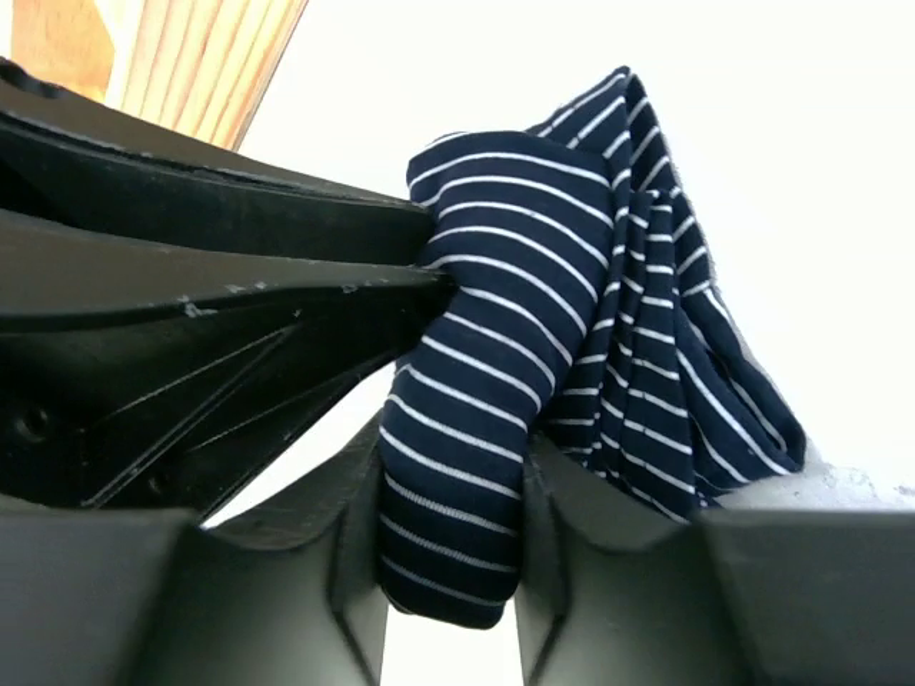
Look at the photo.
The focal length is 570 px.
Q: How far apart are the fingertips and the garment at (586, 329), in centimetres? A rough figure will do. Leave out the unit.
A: 5
